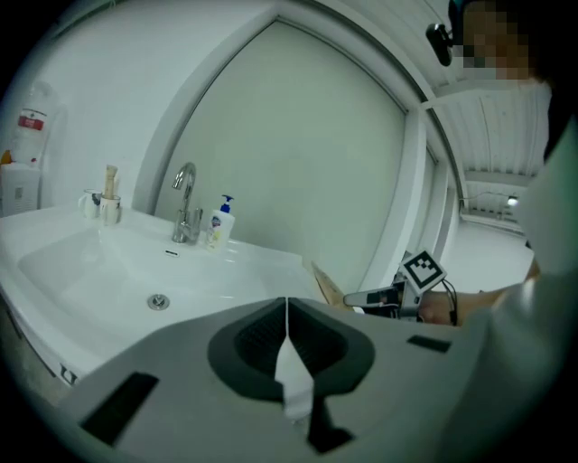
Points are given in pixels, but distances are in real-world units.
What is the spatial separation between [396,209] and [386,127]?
738 mm

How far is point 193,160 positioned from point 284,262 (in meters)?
0.645

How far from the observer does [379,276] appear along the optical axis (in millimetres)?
1004

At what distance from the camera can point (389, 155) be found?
37.15 inches

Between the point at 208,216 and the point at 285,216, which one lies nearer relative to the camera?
the point at 208,216

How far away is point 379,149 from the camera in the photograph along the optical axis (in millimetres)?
889

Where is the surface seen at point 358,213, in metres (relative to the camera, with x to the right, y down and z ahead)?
(0.502, -0.127, 0.923)

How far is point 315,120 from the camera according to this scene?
2.223 ft

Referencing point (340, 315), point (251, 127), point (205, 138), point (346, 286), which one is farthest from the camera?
point (346, 286)

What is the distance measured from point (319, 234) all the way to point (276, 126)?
67.2 cm

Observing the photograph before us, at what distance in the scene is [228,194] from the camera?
24.25 inches

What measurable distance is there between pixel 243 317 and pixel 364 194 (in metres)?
1.072

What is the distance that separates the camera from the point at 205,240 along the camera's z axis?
17.00 inches

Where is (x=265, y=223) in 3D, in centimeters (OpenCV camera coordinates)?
(-12.6, -4.0, 71.0)

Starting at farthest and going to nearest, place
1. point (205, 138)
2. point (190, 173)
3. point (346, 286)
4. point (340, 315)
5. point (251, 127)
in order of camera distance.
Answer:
point (346, 286) > point (251, 127) > point (205, 138) > point (190, 173) > point (340, 315)

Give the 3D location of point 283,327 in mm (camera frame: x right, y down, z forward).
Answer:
(-5, 77, 96)

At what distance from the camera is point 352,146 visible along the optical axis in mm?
797

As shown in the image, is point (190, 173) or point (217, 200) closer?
point (190, 173)

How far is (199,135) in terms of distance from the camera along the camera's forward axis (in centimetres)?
50.5

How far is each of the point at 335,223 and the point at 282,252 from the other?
17.56 inches

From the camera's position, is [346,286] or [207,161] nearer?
[207,161]

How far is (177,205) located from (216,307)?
19.78 inches

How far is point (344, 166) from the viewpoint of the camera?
805 mm
